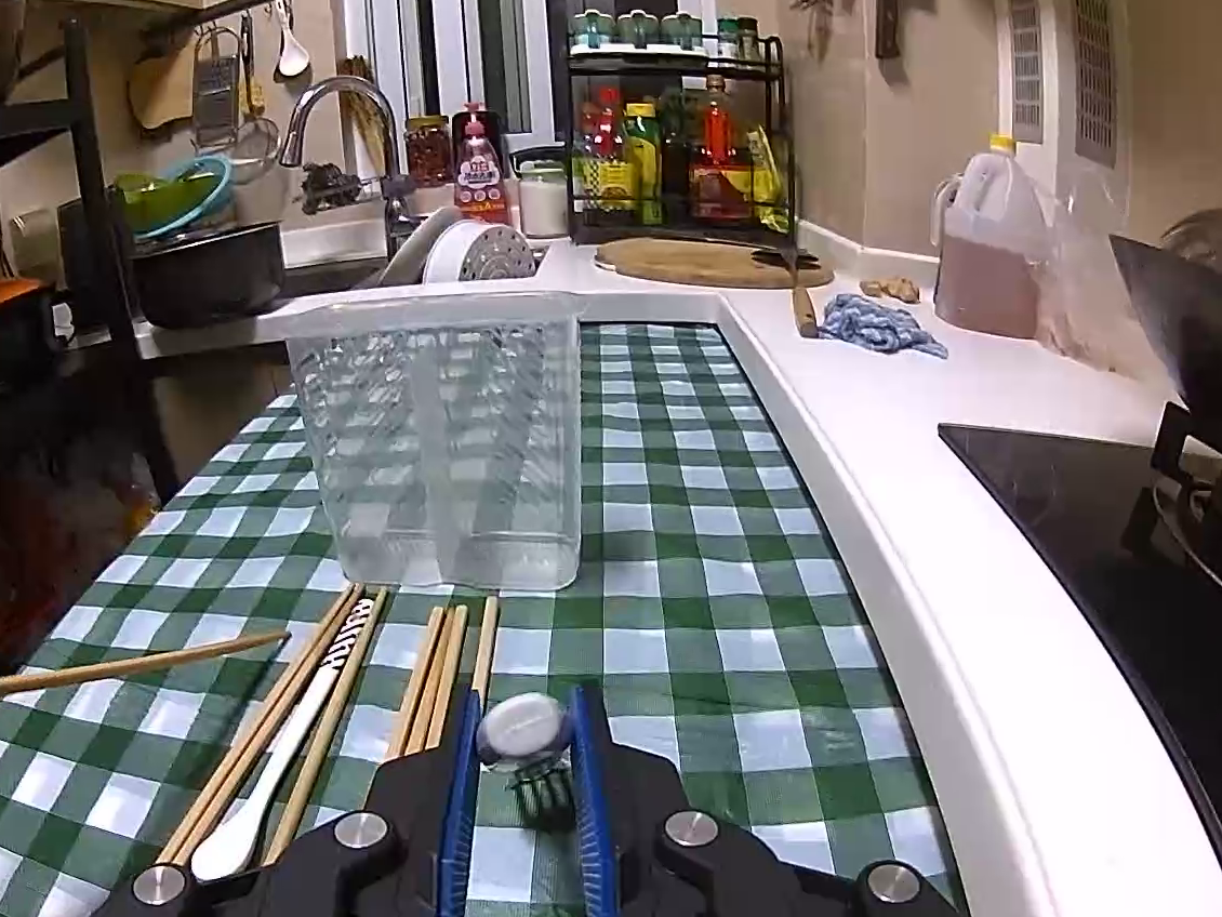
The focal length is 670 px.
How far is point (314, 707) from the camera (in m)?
0.29
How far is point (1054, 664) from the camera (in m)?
0.21
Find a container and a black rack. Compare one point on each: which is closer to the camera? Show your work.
Container: at (436, 403), depth: about 31.6 cm
Black rack: at (634, 67), depth: about 94.7 cm
Compare the depths: 31.6 < 94.7
Closer to the camera: container
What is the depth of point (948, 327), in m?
0.63
